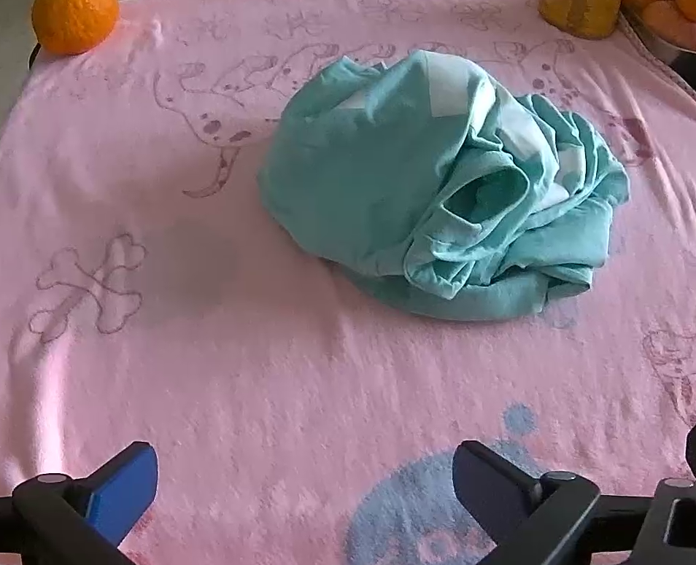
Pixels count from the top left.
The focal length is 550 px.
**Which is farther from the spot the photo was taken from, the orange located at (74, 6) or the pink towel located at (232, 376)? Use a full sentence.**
Of the two, the orange located at (74, 6) and the pink towel located at (232, 376), the farther is the orange.

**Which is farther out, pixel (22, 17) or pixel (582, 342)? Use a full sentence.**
Depth comparison of pixel (22, 17) and pixel (582, 342): the farther is pixel (22, 17).

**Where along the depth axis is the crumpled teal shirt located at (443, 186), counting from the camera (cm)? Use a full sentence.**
Looking through the camera, the crumpled teal shirt located at (443, 186) is about 29.9cm away.

